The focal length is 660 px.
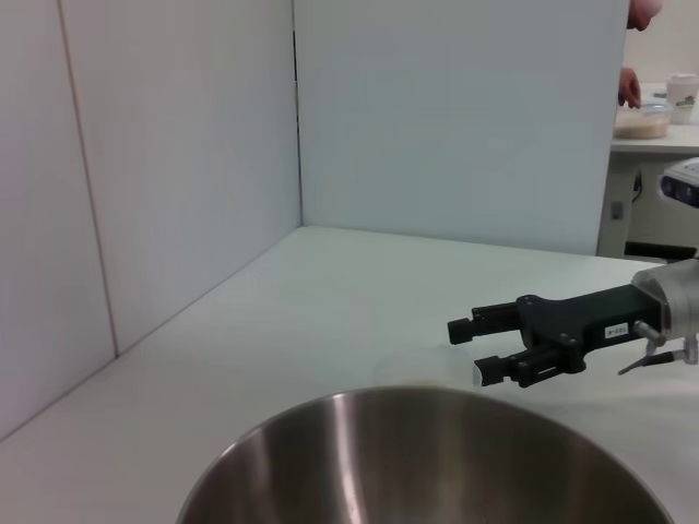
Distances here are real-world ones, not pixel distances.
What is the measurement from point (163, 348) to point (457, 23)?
1.653ft

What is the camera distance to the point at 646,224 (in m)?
2.141

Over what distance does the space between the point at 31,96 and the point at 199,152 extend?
0.220 m

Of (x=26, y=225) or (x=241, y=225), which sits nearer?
(x=26, y=225)

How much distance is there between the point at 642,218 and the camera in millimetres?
2132

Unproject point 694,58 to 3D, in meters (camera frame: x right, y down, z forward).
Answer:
(1.174, -0.690, 2.239)

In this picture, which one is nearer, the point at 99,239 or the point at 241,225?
the point at 99,239

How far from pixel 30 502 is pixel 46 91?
293 mm

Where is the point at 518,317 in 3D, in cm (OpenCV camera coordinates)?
(14.0, 4.2, 52.9)

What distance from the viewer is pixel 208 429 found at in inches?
20.21

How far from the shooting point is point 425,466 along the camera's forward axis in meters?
0.402

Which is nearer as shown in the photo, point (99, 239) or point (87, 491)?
point (87, 491)

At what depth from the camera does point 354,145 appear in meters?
0.892

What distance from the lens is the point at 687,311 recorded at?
1.536 ft

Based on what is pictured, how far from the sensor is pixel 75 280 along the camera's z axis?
1.814ft

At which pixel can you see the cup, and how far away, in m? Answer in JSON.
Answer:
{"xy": [421, 367], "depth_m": 0.590}

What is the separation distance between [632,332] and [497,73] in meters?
0.421

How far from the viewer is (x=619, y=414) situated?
0.519m
